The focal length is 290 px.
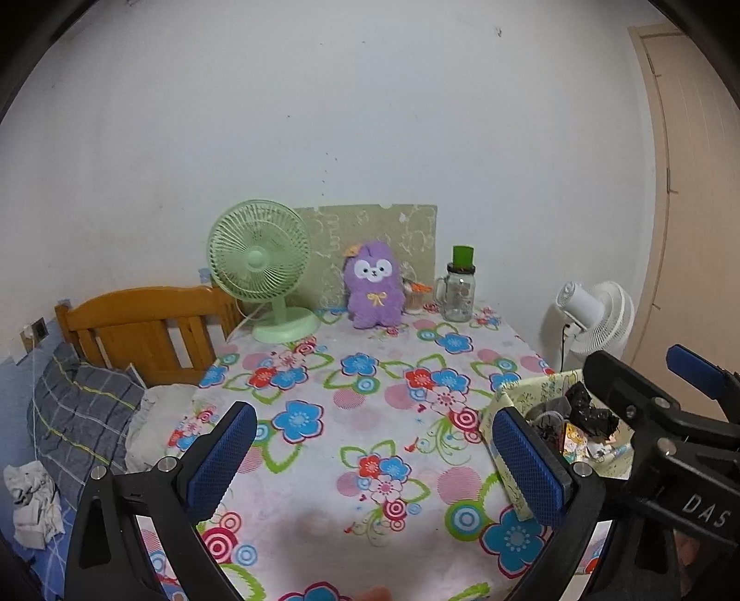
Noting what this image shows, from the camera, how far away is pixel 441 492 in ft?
0.973

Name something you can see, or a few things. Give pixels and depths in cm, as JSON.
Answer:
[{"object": "flowered table", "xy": [324, 407], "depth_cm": 44.4}, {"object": "wooden bed", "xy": [139, 333], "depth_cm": 73.2}, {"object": "green lid", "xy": [462, 256], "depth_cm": 64.5}, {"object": "yellow patterned fabric box", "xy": [509, 393], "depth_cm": 32.8}, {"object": "green desk fan", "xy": [264, 268], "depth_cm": 51.3}, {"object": "white floor fan", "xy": [592, 319], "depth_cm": 69.6}]

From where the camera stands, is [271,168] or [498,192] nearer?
[271,168]

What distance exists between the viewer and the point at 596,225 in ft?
2.500

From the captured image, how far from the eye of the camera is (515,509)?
0.248 m

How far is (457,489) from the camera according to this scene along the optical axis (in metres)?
0.297

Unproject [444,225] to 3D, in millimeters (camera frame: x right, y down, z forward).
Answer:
(197, -269, 741)

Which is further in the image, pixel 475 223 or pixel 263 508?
pixel 475 223

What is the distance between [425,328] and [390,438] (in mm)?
351

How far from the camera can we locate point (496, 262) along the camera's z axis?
80.1 cm

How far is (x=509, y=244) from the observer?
77.8 centimetres

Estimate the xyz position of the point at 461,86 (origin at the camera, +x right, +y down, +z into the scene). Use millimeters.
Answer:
(246, -656, 558)

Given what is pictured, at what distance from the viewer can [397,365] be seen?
546 millimetres

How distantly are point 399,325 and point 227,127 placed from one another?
0.711 meters

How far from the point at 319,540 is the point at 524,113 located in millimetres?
1072

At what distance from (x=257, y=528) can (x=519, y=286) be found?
92.7 centimetres

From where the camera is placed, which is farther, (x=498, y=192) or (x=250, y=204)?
(x=498, y=192)

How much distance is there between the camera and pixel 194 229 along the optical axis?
0.661m
